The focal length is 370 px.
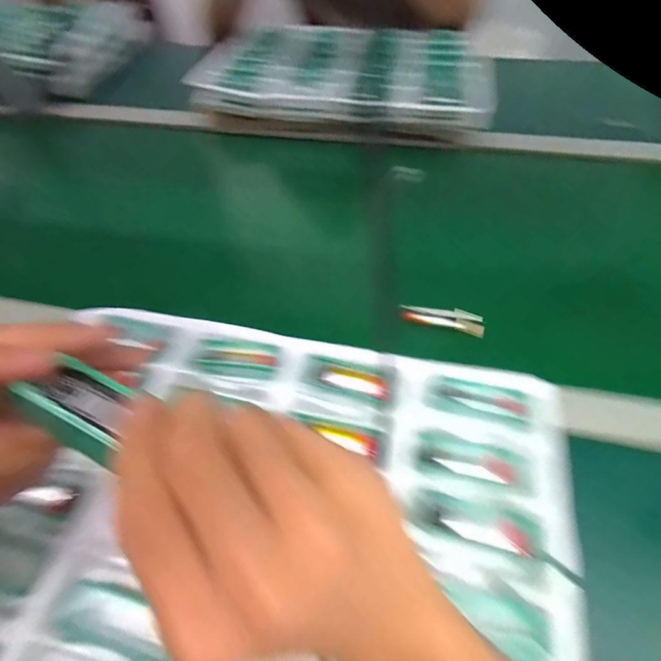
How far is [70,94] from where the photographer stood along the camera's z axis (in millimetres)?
685

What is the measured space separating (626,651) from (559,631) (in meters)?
0.210

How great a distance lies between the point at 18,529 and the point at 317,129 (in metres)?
0.639

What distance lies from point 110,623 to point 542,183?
29.53 inches

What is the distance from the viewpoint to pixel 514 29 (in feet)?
4.803

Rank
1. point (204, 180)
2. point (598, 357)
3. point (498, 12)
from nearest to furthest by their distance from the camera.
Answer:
point (204, 180) → point (598, 357) → point (498, 12)

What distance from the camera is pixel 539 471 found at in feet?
0.948

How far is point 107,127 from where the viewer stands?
0.614m

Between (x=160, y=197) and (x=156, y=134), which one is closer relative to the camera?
(x=156, y=134)

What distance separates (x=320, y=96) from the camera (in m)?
0.607

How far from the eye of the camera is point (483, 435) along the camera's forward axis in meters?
0.318

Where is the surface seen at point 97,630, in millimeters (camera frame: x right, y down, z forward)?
(-154, 197, 246)

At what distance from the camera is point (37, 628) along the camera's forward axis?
0.789 feet

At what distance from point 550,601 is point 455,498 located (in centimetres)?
7.9

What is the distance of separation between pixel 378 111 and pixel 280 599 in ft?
2.174

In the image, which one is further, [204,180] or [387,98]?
[204,180]

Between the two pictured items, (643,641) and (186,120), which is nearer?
(643,641)

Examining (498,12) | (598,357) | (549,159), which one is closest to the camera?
(549,159)

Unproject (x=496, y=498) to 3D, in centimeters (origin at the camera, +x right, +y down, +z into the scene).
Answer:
(12.3, 12.5, 27.8)

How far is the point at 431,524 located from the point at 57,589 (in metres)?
0.264

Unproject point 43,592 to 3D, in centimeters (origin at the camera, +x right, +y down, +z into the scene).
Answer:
(-19.4, 17.7, 25.2)

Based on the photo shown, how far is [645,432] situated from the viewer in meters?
0.310

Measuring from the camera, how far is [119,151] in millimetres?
637
